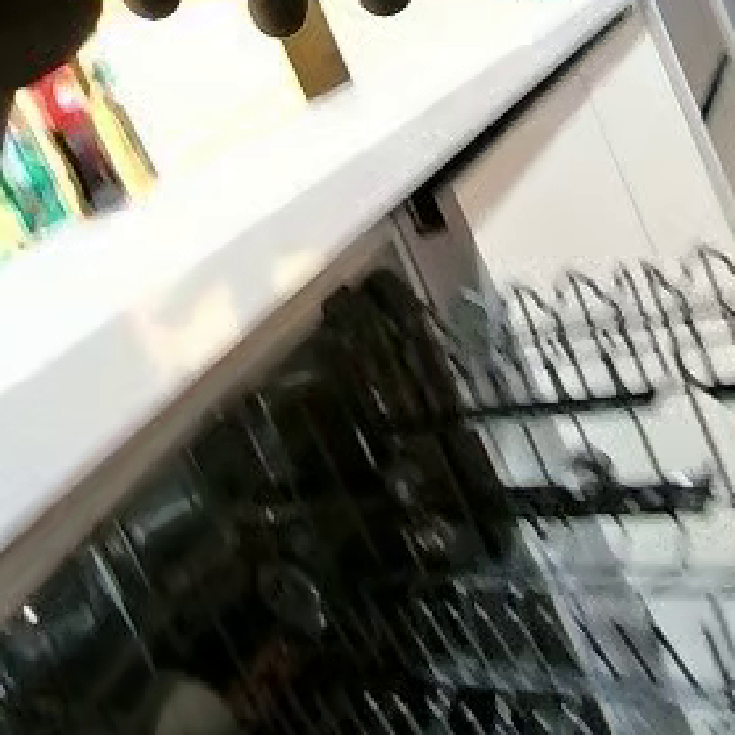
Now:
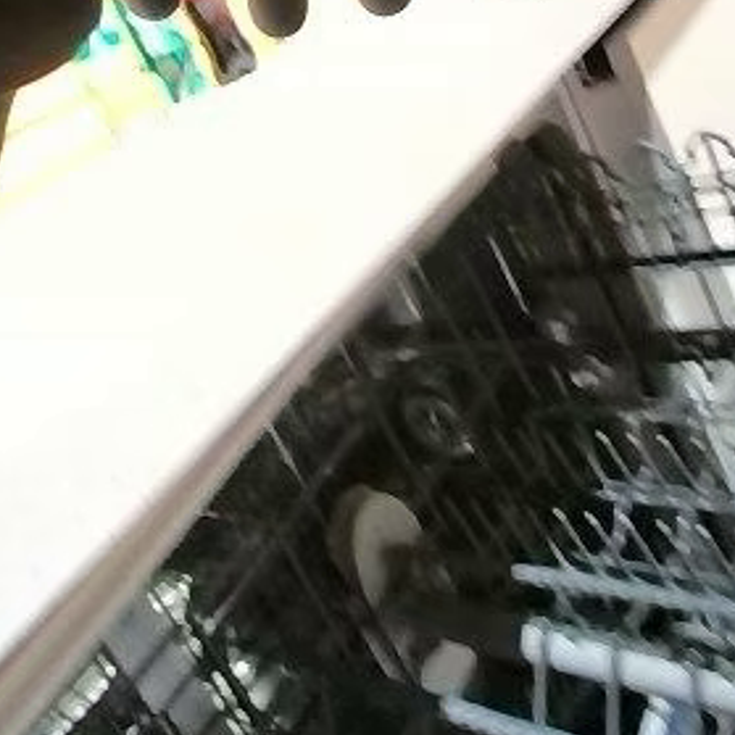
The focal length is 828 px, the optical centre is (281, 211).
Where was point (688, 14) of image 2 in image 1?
[520, 171]
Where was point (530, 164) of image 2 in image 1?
[367, 312]
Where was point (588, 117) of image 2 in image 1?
[422, 264]
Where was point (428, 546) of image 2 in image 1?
out of view
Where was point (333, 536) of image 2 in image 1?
[127, 734]
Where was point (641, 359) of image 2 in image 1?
[482, 518]
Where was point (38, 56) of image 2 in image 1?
on the gripper
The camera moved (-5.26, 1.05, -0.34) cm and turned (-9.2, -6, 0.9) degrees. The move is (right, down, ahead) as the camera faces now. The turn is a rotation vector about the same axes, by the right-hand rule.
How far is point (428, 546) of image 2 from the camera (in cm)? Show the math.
In image 1: out of view, so can't triangulate
Depth by eye ≈ 46.6 cm
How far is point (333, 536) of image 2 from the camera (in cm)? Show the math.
In image 1: (127, 734)
Lens distortion: small
Corrected for the turn = (127, 734) rotated by (9.2, 6, -0.9) degrees = (231, 560)
Disparity in x = 231 - 333 = -102 px
Pixels from centre = 231 - 281 = -50 px
Depth = (focal length · move right - pixels from centre · move ahead) / disparity = (828 · (-5.26) - (-50) · (-0.34)) / (-102) = (-4355.28 - 17) / (-102) = -4372.28 / (-102) = 42.9 cm
